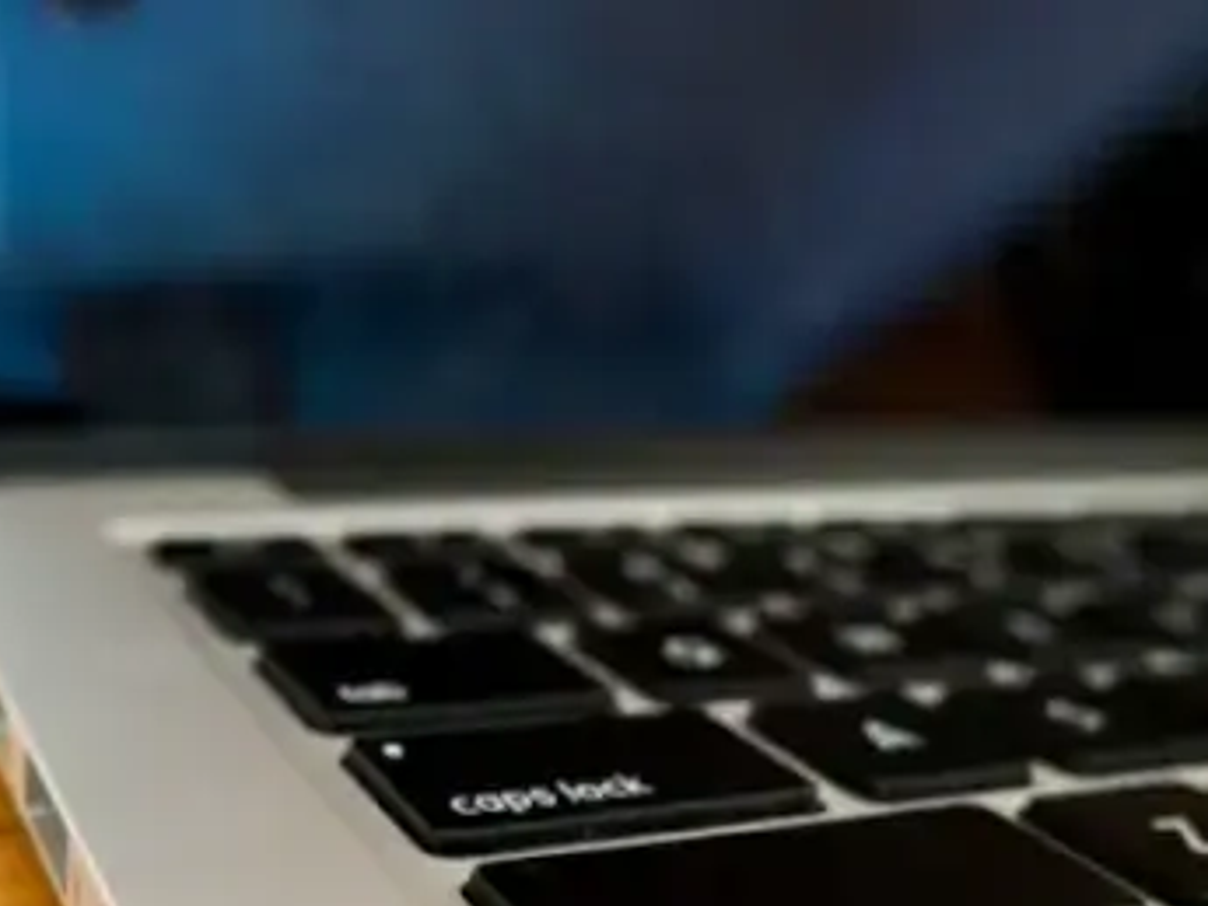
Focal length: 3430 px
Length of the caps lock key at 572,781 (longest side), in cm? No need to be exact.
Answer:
Approx. 3 centimeters
